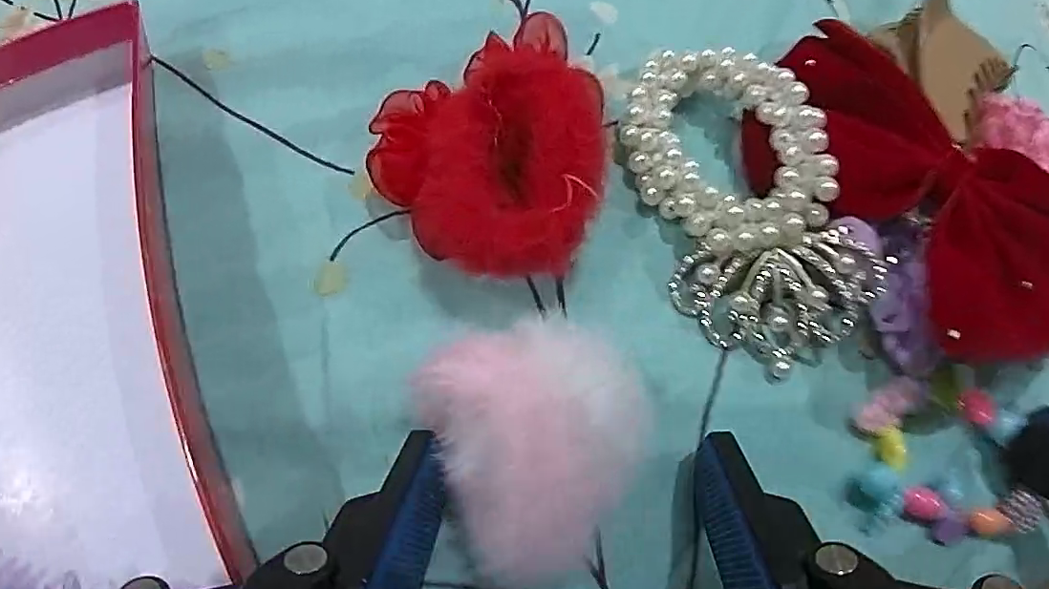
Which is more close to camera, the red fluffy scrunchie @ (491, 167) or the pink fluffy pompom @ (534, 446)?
the pink fluffy pompom
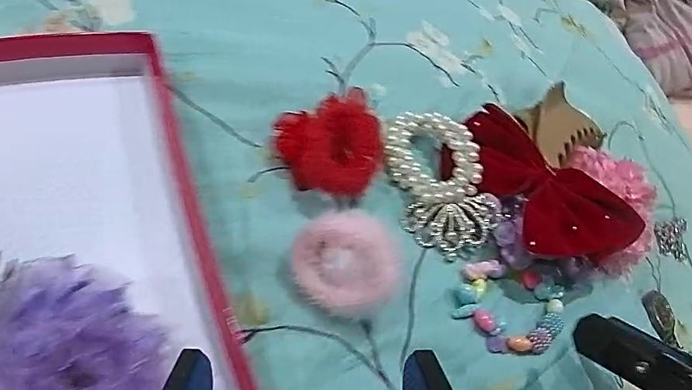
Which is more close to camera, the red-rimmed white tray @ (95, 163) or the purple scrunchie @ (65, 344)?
the purple scrunchie
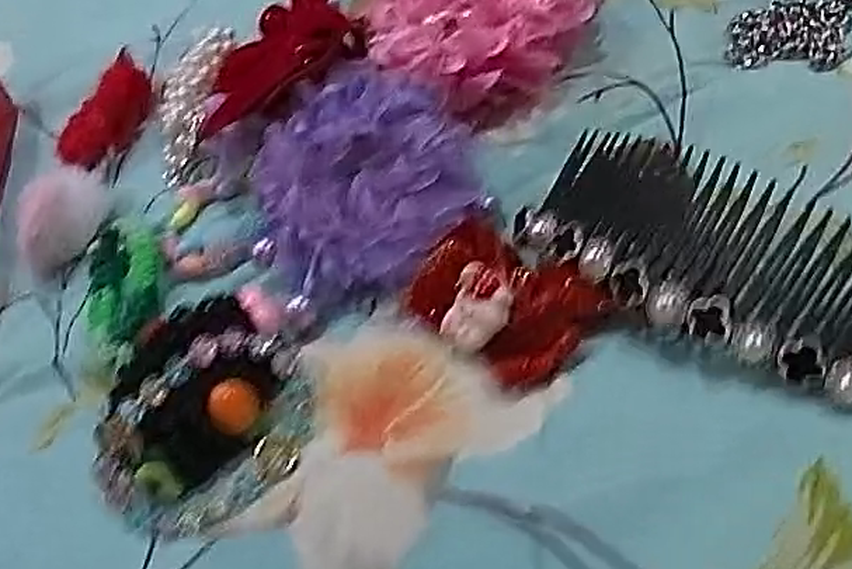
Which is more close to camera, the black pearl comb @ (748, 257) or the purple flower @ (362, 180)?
the black pearl comb
